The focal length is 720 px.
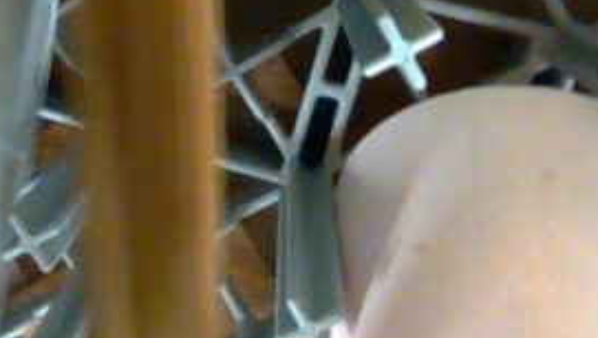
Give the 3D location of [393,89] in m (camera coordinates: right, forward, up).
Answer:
(0.024, 0.199, 0.021)

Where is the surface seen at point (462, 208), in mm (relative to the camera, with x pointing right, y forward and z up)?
(28, 134, -7)

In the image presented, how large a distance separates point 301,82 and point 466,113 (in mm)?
58

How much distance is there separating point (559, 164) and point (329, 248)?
46 millimetres

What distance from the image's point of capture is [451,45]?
0.196m

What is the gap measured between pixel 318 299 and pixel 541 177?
1.74 inches

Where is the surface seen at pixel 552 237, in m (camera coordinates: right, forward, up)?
(0.040, 0.127, -0.011)

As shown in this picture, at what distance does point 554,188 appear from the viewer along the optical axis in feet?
0.440

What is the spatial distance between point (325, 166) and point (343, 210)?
0.120 ft

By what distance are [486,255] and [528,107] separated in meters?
0.038

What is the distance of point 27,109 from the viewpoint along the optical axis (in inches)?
7.77

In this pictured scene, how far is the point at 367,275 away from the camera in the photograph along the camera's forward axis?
0.142 m

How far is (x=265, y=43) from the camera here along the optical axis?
7.62 inches

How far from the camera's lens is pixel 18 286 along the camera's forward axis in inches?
8.80

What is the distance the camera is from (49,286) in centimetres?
22.0

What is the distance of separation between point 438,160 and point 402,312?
0.111 ft

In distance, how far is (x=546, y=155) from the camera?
0.140 meters

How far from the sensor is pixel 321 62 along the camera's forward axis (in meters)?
0.194
